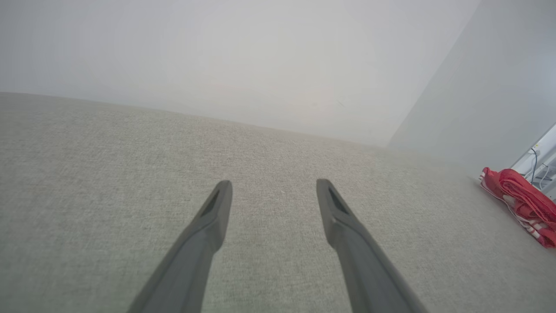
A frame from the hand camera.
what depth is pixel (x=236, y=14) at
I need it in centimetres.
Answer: 41.7 centimetres
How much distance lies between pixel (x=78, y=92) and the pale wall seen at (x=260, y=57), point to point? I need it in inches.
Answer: 15.6 inches
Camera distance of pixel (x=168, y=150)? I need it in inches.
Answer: 9.2 inches
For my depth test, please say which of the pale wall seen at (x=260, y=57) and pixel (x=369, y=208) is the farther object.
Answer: The pale wall seen at (x=260, y=57)
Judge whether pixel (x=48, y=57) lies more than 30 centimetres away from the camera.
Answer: Yes
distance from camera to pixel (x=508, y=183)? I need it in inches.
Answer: 14.7 inches
